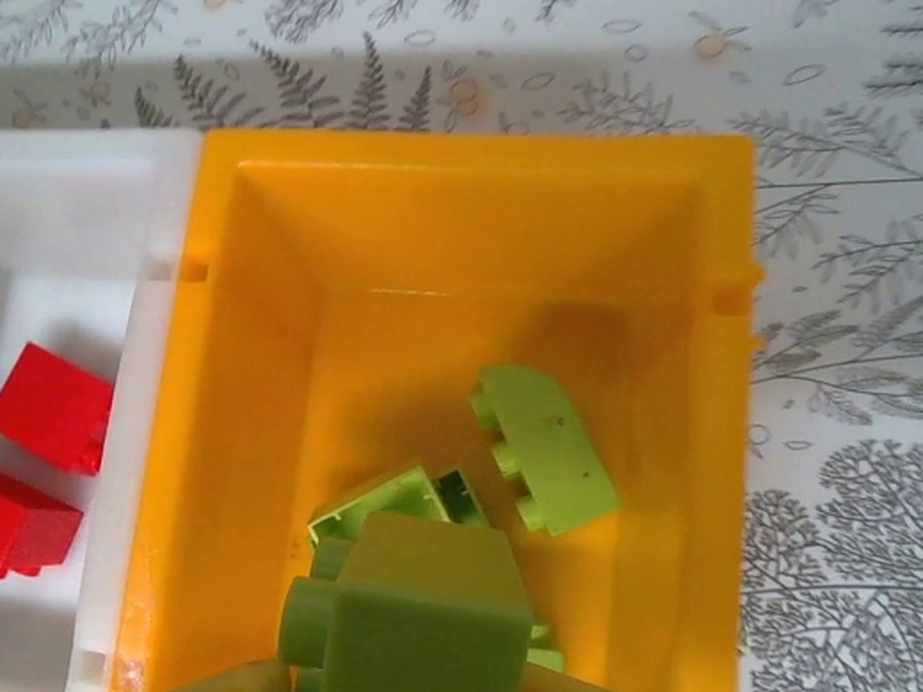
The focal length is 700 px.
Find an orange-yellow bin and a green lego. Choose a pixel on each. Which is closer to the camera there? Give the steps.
Orange-yellow bin: at (363, 267), depth ≈ 20.3 cm
Green lego: at (418, 635), depth ≈ 6.7 cm
Compare the depths: 6.7 < 20.3
Closer to the camera: green lego
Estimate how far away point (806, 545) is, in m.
0.194
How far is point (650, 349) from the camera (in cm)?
17.9
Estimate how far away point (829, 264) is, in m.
0.205
